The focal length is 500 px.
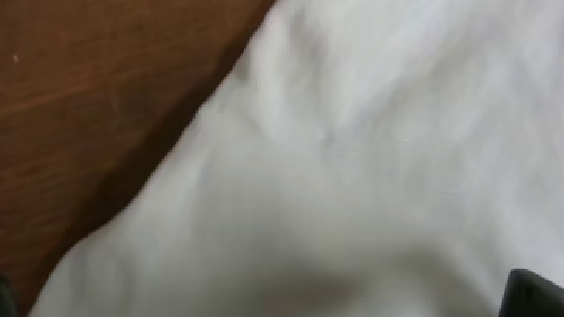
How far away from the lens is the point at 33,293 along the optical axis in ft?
0.386

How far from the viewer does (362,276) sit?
0.386 feet

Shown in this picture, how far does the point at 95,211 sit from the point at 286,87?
0.189ft

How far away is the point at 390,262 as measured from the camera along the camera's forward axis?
0.389ft

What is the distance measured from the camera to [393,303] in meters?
0.116

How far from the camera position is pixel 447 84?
0.131 metres

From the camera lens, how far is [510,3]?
0.139 m

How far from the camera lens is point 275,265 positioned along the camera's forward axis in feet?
0.389

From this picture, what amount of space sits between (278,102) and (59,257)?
6.6cm

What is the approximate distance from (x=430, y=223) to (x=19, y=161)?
104mm

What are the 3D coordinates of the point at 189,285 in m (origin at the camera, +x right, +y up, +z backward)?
(-0.022, -0.029, -0.118)

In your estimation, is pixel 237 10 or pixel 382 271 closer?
pixel 382 271

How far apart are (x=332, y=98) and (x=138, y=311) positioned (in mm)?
70

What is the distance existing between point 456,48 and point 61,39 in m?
0.110

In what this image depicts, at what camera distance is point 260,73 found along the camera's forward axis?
0.133 metres

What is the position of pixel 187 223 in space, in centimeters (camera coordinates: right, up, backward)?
(-2.3, -1.5, -12.2)

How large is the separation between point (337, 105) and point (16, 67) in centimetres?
8.9

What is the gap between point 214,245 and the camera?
120 mm

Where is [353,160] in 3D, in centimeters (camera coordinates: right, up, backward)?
(1.7, 0.0, -12.6)
